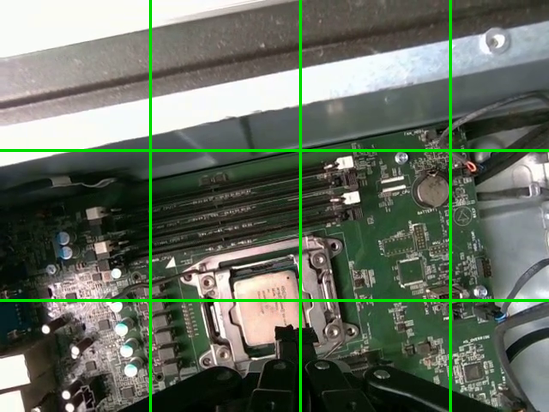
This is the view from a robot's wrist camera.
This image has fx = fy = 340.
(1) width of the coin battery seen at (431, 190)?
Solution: 2 centimetres
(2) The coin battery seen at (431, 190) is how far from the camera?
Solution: 21 centimetres
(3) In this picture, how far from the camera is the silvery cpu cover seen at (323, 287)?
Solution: 21 centimetres
